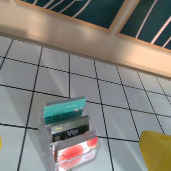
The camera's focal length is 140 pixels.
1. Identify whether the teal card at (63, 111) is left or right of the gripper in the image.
Left
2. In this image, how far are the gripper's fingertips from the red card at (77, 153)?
19.6 centimeters
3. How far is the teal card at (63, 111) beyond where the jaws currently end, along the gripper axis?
16.7 centimeters
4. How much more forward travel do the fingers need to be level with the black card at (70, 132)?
14.3 centimeters
